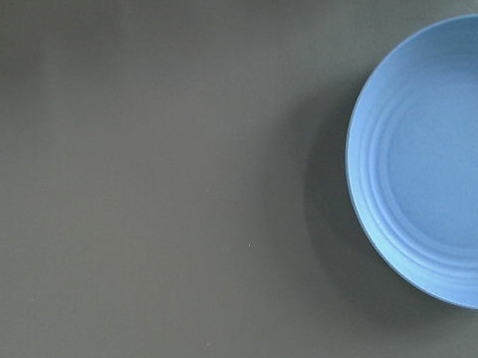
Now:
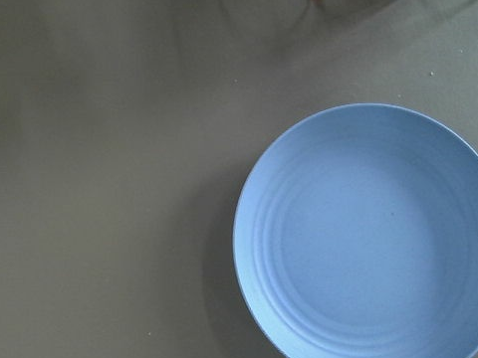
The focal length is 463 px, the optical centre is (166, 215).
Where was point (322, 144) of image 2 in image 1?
[436, 58]
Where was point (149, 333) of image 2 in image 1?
[249, 246]
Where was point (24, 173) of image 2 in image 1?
[124, 78]
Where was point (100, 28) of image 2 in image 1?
out of view
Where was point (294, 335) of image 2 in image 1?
[397, 252]
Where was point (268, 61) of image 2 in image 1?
out of view
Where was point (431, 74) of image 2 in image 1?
out of view
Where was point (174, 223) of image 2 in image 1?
[277, 135]
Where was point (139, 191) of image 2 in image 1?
[242, 101]
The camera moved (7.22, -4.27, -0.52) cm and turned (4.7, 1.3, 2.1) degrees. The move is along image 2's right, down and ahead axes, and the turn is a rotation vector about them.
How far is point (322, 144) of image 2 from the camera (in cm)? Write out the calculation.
Same point in image 1: (436, 58)
Lens distortion: small
Corrected for the turn = (436, 58) rotated by (-4.7, -1.3, -2.1) degrees = (411, 92)
Shift in x = 411 - 322 = 89 px
Pixels from centre = 411 - 166 = 245 px
Depth = (focal length × move right - pixels from centre × move ahead) / shift = (463 × 7.22 - 245 × (-0.52)) / 89 = (3342.86 - (-127.4)) / 89 = 3470.26 / 89 = 39.0 cm
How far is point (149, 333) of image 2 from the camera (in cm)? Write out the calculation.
Same point in image 1: (249, 246)
Lens distortion: small
Corrected for the turn = (249, 246) rotated by (-4.7, -1.3, -2.1) degrees = (241, 281)
Shift in x = 241 - 149 = 92 px
Pixels from centre = 241 - 166 = 75 px
Depth = (focal length × move right - pixels from centre × move ahead) / shift = (463 × 7.22 - 75 × (-0.52)) / 92 = (3342.86 - (-39)) / 92 = 3381.86 / 92 = 36.8 cm
